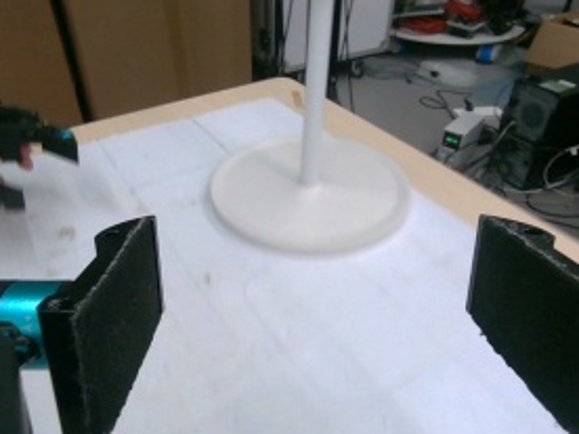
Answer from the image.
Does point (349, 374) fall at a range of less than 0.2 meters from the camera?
Nope
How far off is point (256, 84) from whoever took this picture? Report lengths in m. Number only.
0.77
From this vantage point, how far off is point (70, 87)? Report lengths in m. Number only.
1.86
